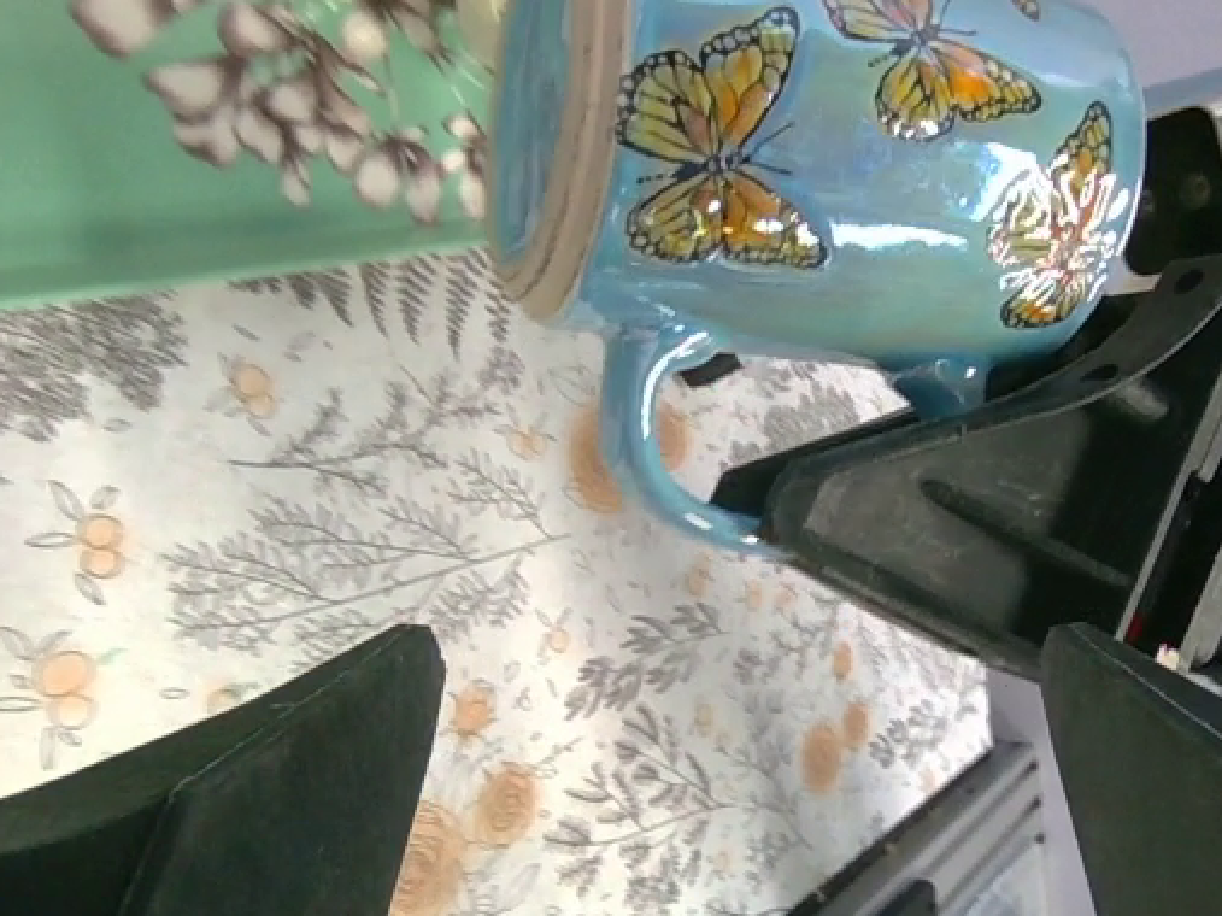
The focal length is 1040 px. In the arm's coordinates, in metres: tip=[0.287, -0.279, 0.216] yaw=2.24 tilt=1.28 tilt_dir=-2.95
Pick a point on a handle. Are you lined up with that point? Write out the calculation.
Handle: pixel (654, 353)
Where the gripper would land if lowered vertically: (72, 641)
Error right in the picture ≈ 0.020 m
Error up in the picture ≈ 0.053 m
Picture right, in the arm's axes = (cos(yaw), sin(yaw)) = (cos(2.24), sin(2.24)) = (-0.620, 0.784)
Picture up, in the arm's axes = (-sin(yaw), cos(yaw)) = (-0.784, -0.620)
Move = error right · picture right + error up · picture up = 0.020 · (-0.620, 0.784) + 0.053 · (-0.784, -0.620) = (-0.054, -0.017) m
New position = tip + move = (0.287, -0.279) + (-0.054, -0.017) = (0.233, -0.296) m
Distance to move = √((-0.054)² + (-0.017)²) = 0.057 m
Lined up (within 0.02 m)? 0.057 ≥ 0.02, so no
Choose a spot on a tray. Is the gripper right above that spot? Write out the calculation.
Tray: pixel (107, 104)
Where the gripper would land if lowered vertically: (72, 641)
Error right in the picture ≈ -0.009 m (as if seen from straight overhead; perspective puts the point's pixel right of the landing spot)
Error up in the picture ≈ 0.141 m
Picture right, in the arm's axes = (cos(yaw), sin(yaw)) = (cos(2.24), sin(2.24)) = (-0.620, 0.784)
Picture up, in the arm's axes = (-sin(yaw), cos(yaw)) = (-0.784, -0.620)
Move = error right · picture right + error up · picture up = -0.009 · (-0.620, 0.784) + 0.141 · (-0.784, -0.620) = (-0.105, -0.094) m
New position = tip + move = (0.287, -0.279) + (-0.105, -0.094) = (0.182, -0.373) m
Distance to move = √((-0.105)² + (-0.094)²) = 0.141 m
Lined up (within 0.02 m)? 0.141 ≥ 0.02, so no
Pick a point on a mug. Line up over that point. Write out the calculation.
Mug: pixel (823, 128)
Where the gripper would land if lowered vertically: (72, 641)
Error right in the picture ≈ 0.015 m
Error up in the picture ≈ 0.084 m
Picture right, in the arm's axes = (cos(yaw), sin(yaw)) = (cos(2.24), sin(2.24)) = (-0.620, 0.784)
Picture up, in the arm's axes = (-sin(yaw), cos(yaw)) = (-0.784, -0.620)
Move = error right · picture right + error up · picture up = 0.015 · (-0.620, 0.784) + 0.084 · (-0.784, -0.620) = (-0.075, -0.040) m
New position = tip + move = (0.287, -0.279) + (-0.075, -0.040) = (0.212, -0.319) m
Distance to move = √((-0.075)² + (-0.040)²) = 0.085 m
Lined up to begin with (within 0.02 m)? 0.085 ≥ 0.02, so no
